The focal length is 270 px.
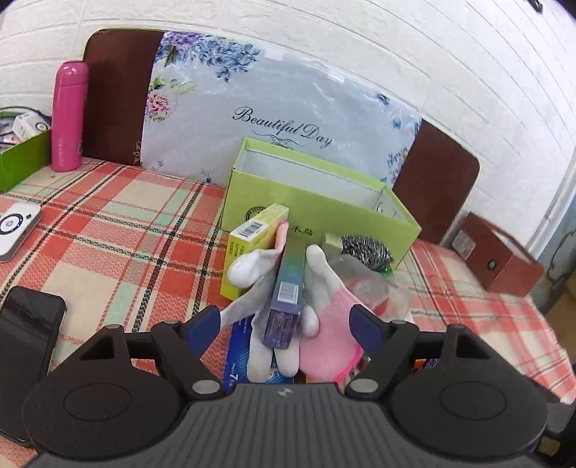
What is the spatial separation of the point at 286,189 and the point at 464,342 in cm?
26.1

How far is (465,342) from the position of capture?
0.250 ft

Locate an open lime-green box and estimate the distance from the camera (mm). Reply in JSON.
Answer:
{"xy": [317, 201], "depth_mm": 320}

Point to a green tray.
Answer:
(21, 158)

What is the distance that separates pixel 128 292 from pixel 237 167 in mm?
188

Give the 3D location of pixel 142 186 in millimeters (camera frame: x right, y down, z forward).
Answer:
(-219, -89, 367)

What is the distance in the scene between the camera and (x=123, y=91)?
1.124ft

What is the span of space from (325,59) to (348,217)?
27.8 centimetres

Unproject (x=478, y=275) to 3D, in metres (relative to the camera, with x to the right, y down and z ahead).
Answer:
(0.447, 0.073, 0.495)

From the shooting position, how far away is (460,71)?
366 millimetres

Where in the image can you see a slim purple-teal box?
[288,288]

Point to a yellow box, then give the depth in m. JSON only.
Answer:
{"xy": [251, 241], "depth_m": 0.220}

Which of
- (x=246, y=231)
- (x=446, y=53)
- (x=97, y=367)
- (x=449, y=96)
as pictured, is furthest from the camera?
(x=449, y=96)

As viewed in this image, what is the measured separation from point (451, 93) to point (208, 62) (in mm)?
461

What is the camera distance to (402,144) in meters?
0.44

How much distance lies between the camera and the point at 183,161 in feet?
1.42

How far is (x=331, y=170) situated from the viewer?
0.46 m

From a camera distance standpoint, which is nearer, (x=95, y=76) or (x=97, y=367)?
(x=97, y=367)

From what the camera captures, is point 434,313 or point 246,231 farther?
point 434,313

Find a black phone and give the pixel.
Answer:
(25, 345)

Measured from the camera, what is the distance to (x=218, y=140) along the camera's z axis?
0.42 metres

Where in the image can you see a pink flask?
[68,115]

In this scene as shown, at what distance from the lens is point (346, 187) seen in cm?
47.4
